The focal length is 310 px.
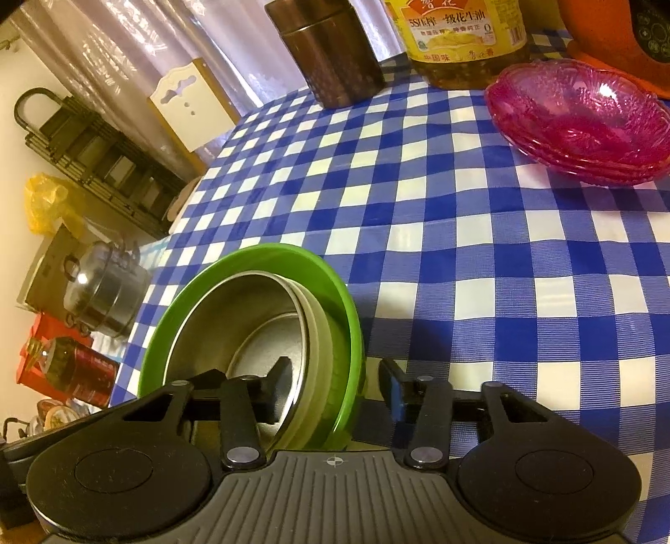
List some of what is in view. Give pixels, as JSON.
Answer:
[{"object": "pink glass dish", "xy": [578, 121]}]

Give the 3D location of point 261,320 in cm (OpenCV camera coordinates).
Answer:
(-4.4, 1.8, 18.2)

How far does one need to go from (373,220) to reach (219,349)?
0.162m

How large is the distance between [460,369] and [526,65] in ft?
0.962

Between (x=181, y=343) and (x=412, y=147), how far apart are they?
27.2 cm

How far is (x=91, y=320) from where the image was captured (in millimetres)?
727

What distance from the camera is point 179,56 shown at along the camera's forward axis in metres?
1.074

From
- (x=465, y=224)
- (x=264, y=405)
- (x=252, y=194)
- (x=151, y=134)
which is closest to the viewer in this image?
(x=264, y=405)

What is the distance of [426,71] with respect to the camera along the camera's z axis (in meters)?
0.314

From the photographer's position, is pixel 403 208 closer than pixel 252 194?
Yes

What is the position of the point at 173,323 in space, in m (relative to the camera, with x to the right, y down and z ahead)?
(-0.097, 0.020, 0.171)

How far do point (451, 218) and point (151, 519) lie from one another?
0.244 metres

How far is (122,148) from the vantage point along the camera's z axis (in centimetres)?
161.8

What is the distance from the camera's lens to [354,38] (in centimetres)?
32.2

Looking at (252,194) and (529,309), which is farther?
(252,194)

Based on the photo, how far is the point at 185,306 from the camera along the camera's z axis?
0.573 ft

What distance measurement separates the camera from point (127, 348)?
1.081ft

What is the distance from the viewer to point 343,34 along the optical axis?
0.312 metres
